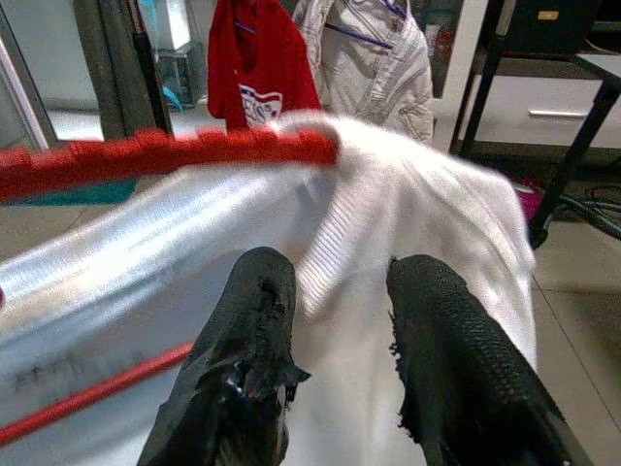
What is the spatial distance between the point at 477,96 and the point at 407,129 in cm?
19.5

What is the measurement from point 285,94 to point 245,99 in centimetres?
11.0

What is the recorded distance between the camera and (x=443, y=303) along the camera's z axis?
0.237ft

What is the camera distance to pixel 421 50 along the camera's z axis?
2.217 feet

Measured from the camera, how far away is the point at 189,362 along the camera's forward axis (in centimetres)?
6.7

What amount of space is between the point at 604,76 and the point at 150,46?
0.87m

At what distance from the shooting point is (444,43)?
3.341 ft

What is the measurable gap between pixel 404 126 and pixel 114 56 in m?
1.01

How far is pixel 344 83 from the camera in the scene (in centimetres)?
80.2

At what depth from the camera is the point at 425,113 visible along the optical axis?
0.72m

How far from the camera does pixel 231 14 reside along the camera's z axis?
2.440ft

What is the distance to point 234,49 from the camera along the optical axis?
760mm

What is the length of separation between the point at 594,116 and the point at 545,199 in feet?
0.62

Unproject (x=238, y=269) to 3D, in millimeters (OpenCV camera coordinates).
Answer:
(-16, 9, 87)

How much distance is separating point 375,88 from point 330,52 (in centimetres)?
12.5

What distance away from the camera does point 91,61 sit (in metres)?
1.26

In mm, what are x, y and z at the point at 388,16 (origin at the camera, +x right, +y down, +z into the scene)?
(143, -380, 699)

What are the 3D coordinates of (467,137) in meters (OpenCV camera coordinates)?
(0.341, -0.197, 0.841)
